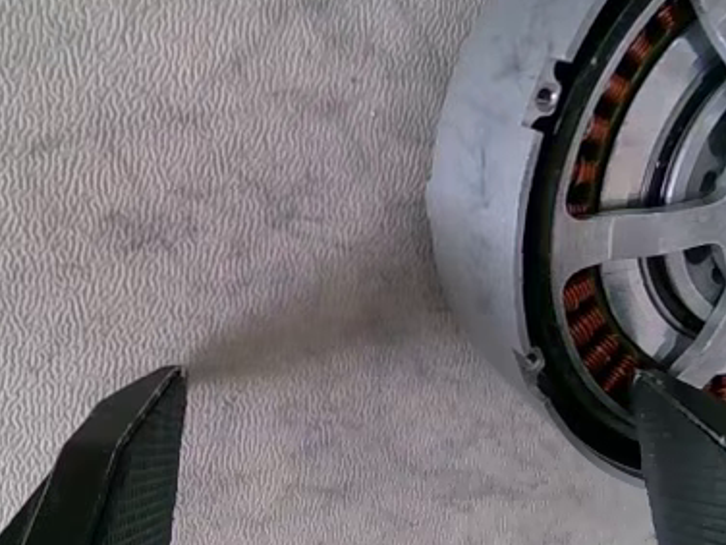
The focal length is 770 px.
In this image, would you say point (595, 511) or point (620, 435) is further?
point (595, 511)

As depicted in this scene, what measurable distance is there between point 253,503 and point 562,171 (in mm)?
71

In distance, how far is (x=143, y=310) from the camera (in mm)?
104

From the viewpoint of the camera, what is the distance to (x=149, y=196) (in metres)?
0.10

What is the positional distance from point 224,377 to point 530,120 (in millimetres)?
56

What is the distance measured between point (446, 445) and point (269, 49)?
0.07m

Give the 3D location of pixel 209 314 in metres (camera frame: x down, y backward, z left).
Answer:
(0.006, -0.108, 0.022)

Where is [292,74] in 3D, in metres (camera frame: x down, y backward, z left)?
(-0.026, -0.102, 0.010)

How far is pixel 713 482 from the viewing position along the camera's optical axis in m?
0.08

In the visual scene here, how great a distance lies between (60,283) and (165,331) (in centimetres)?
1.6

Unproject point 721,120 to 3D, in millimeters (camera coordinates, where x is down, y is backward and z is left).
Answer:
(-21, -107, -49)

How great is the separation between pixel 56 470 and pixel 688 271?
9.1 centimetres

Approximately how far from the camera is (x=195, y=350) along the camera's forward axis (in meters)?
0.11

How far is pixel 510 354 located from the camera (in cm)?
10.5

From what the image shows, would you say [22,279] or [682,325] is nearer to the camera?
[22,279]

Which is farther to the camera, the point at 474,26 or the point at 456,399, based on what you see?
the point at 456,399

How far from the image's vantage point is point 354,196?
111 mm

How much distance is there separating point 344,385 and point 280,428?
0.01m

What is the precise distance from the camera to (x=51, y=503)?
0.236 ft

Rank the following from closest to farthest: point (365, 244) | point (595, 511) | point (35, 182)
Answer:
point (35, 182) < point (365, 244) < point (595, 511)

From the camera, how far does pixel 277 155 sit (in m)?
0.10

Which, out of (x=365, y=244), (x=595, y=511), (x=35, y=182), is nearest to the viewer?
(x=35, y=182)

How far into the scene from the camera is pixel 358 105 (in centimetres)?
10.7
